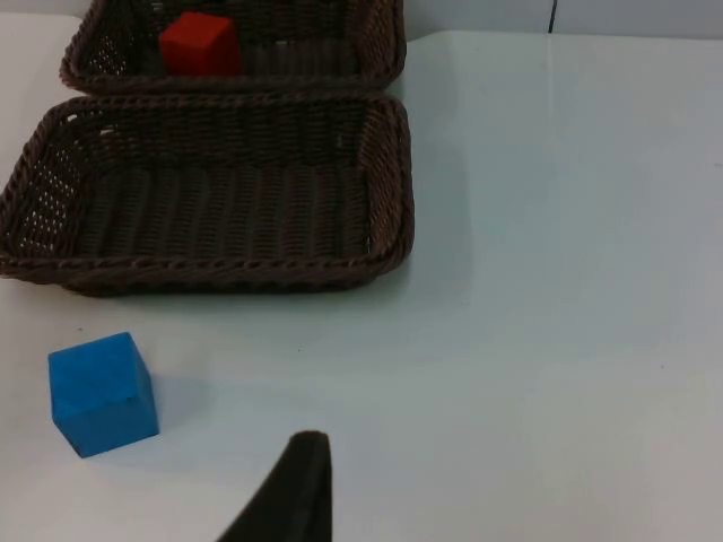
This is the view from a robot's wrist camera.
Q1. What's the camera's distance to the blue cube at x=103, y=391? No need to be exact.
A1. 41 cm from the camera.

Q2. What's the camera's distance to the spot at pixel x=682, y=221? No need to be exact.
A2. 54 cm from the camera.

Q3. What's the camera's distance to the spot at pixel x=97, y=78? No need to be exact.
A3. 58 cm from the camera.

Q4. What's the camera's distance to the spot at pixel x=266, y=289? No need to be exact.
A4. 50 cm from the camera.

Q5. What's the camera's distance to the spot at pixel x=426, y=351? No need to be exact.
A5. 47 cm from the camera.

